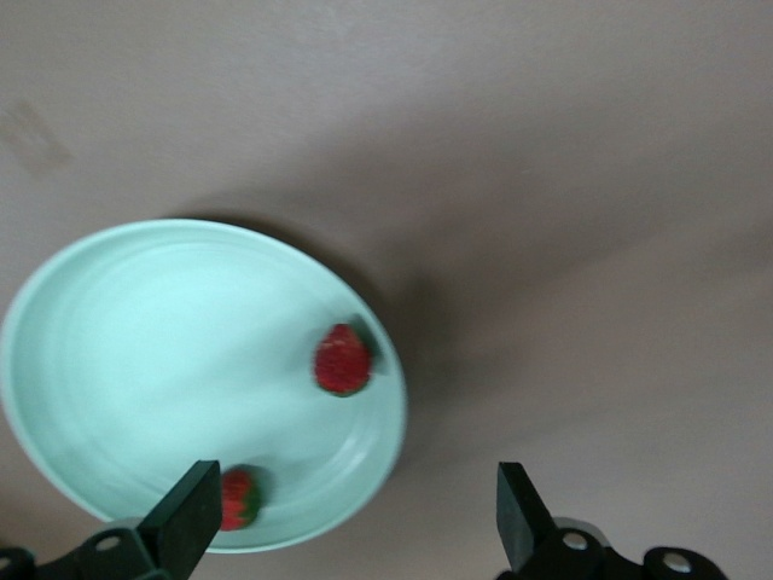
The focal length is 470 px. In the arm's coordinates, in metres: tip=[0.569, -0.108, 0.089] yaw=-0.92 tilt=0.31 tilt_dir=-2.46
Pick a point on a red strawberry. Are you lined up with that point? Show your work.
Red strawberry: pixel (342, 357)
Where the gripper would land: (367, 367)
Gap right in the image ≈ -0.012 m
Gap up in the image ≈ 0.006 m
Image right, in the arm's axes = (cos(yaw), sin(yaw)) = (cos(-0.92), sin(-0.92)) = (0.606, -0.796)
Image up, in the arm's axes = (-sin(yaw), cos(yaw)) = (0.796, 0.606)
Move = gap right × image right + gap up × image up = -0.012 × (0.606, -0.796) + 0.006 × (0.796, 0.606) = (-0.002, 0.013) m
Goal = tip + move = (0.569, -0.108) + (-0.002, 0.013) = (0.567, -0.095) m
Distance to move = √((-0.002)² + 0.013²) = 0.013 m
Lined up (within 0.02 m)? 0.013 < 0.02, so yes
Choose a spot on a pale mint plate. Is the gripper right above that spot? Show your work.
Pale mint plate: pixel (160, 343)
Where the gripper would land: (367, 367)
Gap right in the image ≈ -0.109 m
Gap up in the image ≈ 0.004 m
Image right, in the arm's axes = (cos(yaw), sin(yaw)) = (cos(-0.92), sin(-0.92)) = (0.606, -0.796)
Image up, in the arm's axes = (-sin(yaw), cos(yaw)) = (0.796, 0.606)
Move = gap right × image right + gap up × image up = -0.109 × (0.606, -0.796) + 0.004 × (0.796, 0.606) = (-0.063, 0.089) m
Goal = tip + move = (0.569, -0.108) + (-0.063, 0.089) = (0.506, -0.019) m
Distance to move = √((-0.063)² + 0.089²) = 0.109 m
Lined up (within 0.02 m)? 0.109 ≥ 0.02, so no
